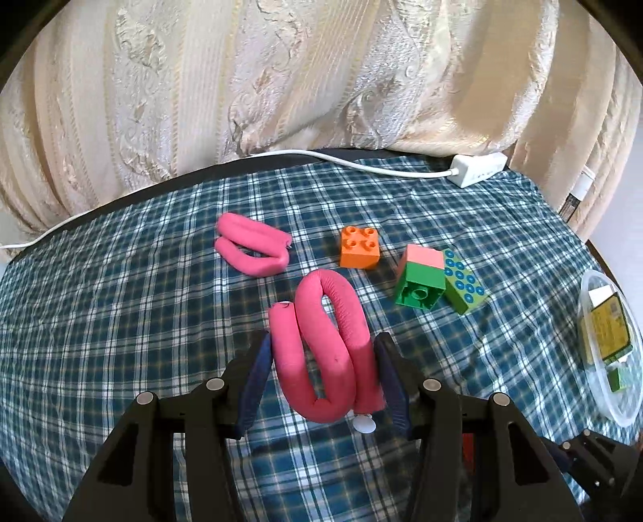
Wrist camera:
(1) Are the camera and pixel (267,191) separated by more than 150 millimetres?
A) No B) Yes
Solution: B) Yes
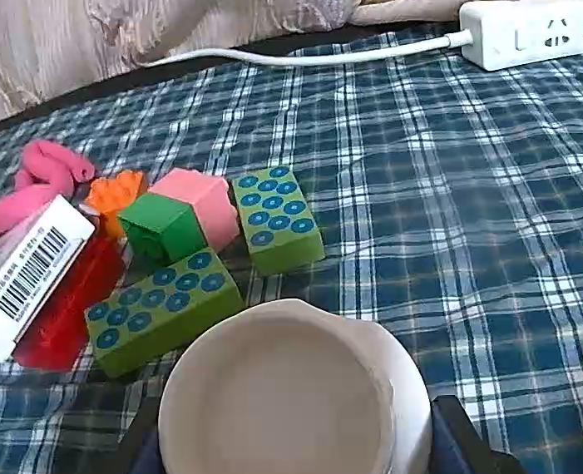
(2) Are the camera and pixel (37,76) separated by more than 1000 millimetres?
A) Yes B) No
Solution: B) No
